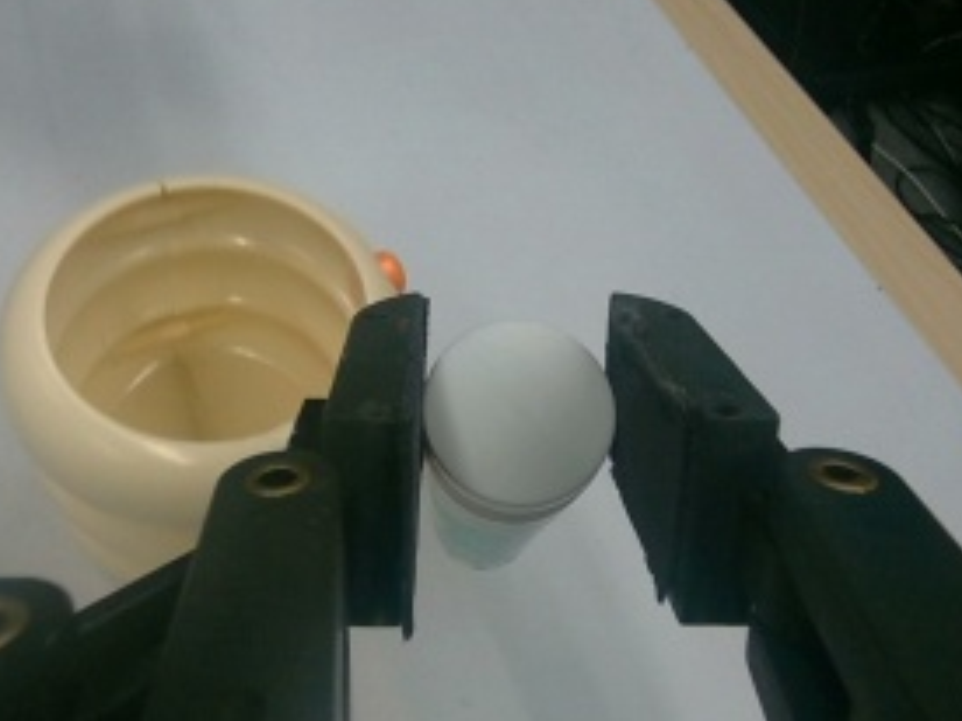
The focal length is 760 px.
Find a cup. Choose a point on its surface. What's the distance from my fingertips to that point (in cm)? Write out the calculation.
Where the fingertips would meet: at (510, 358), depth ≈ 11.2 cm
Cup: at (187, 299), depth ≈ 24.8 cm
Ahead = object depth - fingertip depth = 24.8 - 11.2 = 13.6 cm
Right of the fingertips ≈ -9.5 cm
Down from the fingertips ≈ -1.1 cm
Distance = sqrt(ahead^2 + right^2 + down^2) = sqrt(13.6^2 + (-9.5)^2 + (-1.1)^2) = 16.6 cm
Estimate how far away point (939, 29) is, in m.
1.679
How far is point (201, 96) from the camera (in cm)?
36.6
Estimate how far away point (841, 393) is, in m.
0.353
